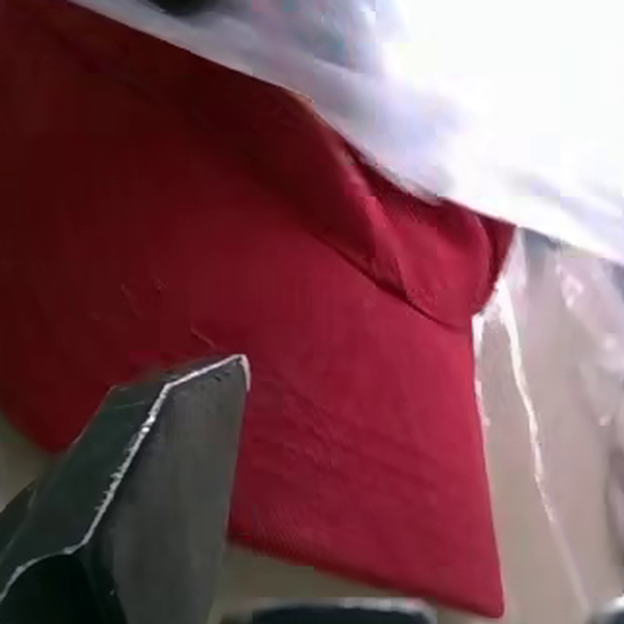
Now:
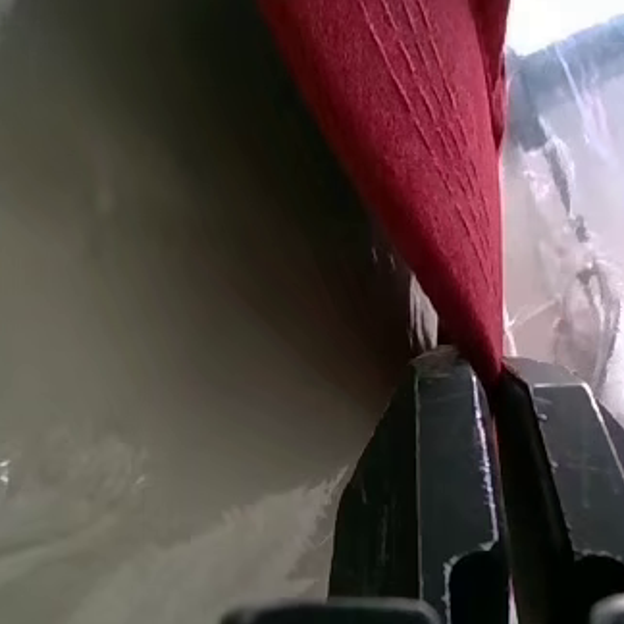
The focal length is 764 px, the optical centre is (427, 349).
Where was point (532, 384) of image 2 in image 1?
moved
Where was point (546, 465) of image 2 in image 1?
on the gripper
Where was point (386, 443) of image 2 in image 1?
on the gripper
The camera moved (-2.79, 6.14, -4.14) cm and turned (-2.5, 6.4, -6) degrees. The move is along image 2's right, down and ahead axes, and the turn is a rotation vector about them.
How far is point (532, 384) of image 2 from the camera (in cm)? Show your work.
In image 1: it moved, so can't triangulate
Depth ≈ 8.4 cm
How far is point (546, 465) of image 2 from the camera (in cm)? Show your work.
In image 1: it moves with the camera, so can't triangulate
Depth ≈ 7.2 cm
